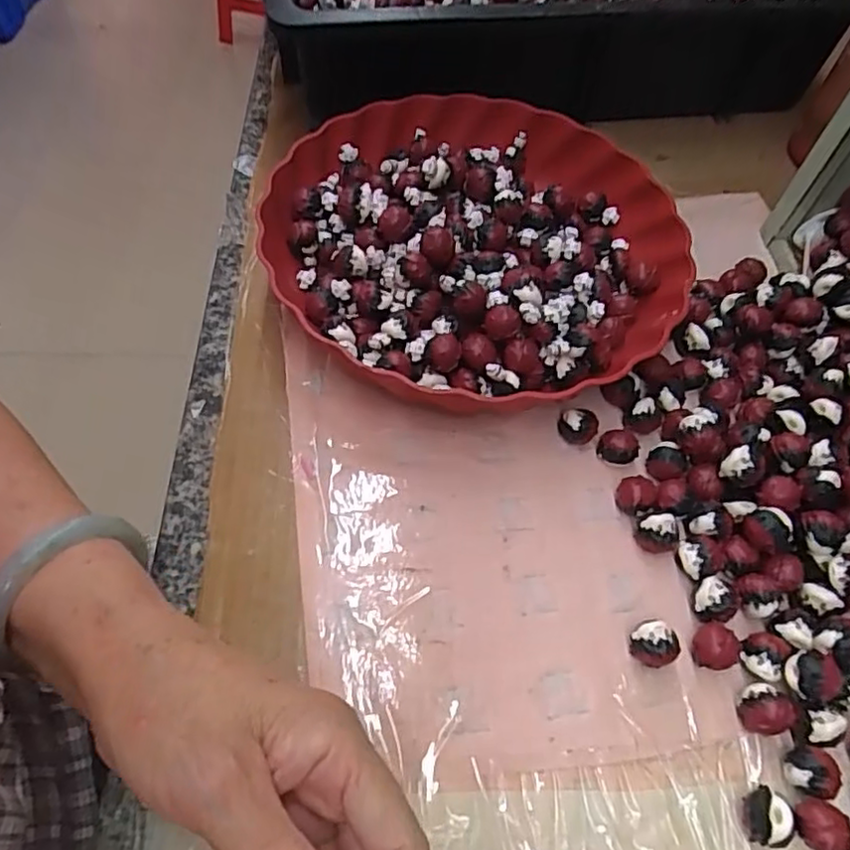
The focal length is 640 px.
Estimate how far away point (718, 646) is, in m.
0.277
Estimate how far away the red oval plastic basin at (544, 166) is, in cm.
38.5
